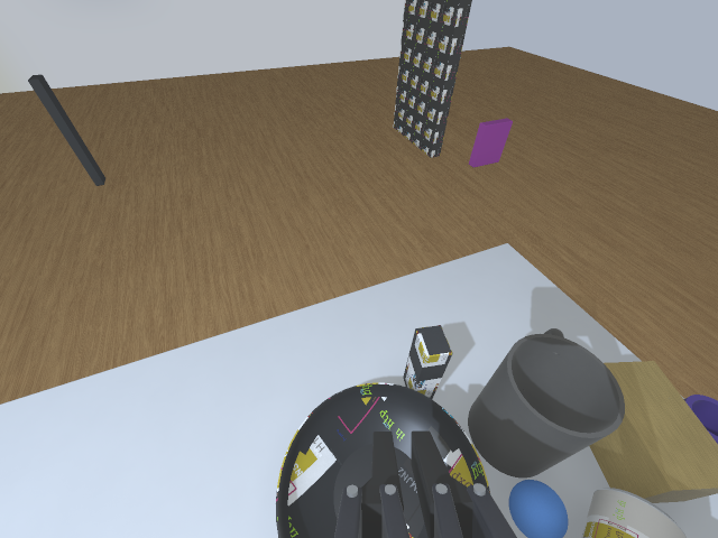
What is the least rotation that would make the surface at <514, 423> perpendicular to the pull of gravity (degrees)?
90
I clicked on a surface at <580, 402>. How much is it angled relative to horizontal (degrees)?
90
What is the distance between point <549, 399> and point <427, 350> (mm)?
134
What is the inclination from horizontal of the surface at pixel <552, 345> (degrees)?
90
